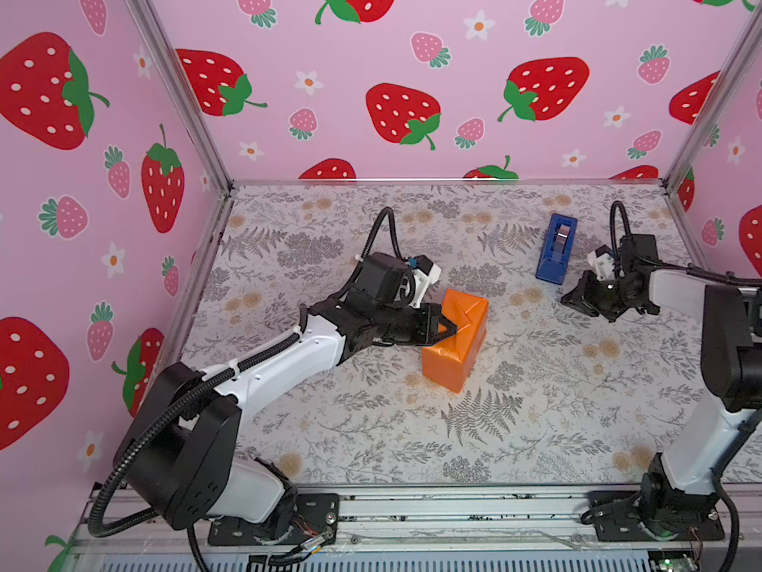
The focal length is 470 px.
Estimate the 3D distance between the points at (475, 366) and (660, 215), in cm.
63.4
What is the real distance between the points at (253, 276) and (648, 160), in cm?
102.9
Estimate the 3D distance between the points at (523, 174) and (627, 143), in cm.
26.7
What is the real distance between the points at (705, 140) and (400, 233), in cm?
77.8
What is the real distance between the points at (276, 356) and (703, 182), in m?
1.113
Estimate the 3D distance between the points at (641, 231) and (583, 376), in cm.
42.8
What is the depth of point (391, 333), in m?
0.720
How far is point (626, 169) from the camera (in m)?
1.260
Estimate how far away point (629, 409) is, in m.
0.871
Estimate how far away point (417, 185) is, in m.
1.231
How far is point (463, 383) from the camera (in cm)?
90.4
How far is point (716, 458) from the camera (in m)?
0.590
